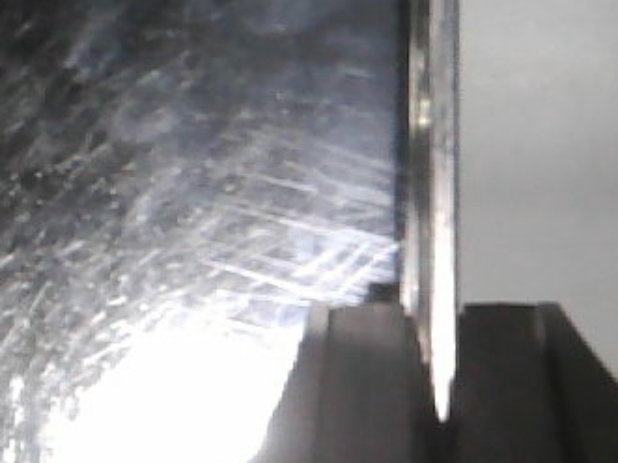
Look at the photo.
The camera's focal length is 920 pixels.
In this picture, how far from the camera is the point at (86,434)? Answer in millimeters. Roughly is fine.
around 158mm
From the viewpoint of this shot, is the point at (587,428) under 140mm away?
yes
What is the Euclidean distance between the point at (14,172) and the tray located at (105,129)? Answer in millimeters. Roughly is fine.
around 17mm
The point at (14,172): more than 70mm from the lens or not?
yes
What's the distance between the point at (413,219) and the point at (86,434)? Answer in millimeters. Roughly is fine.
around 62mm
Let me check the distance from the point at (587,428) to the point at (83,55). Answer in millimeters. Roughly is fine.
around 117mm
